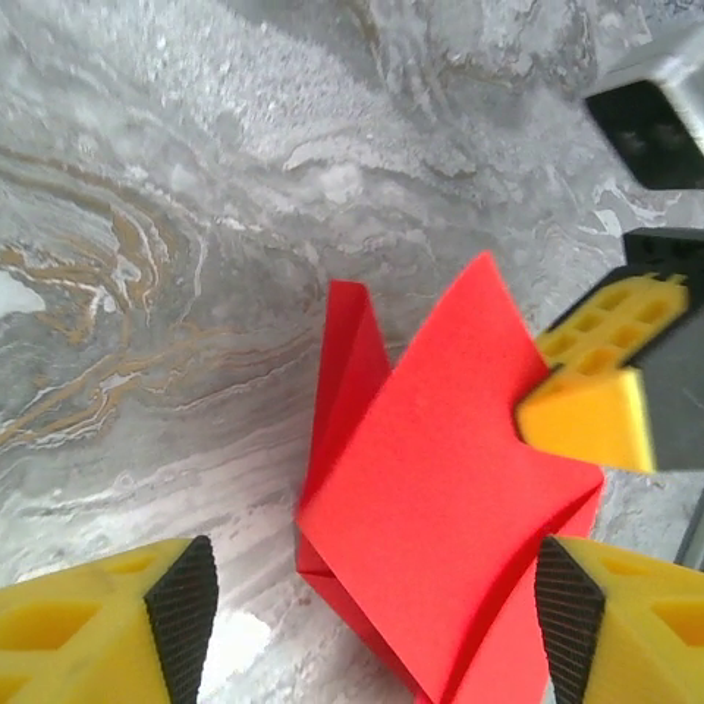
Could you estimate how far the thin bright red paper plane is from the camera, in m?
0.163m

Need the left-right offset of the thin bright red paper plane wrt the fingertips. Answer in m.
Right 0.015m

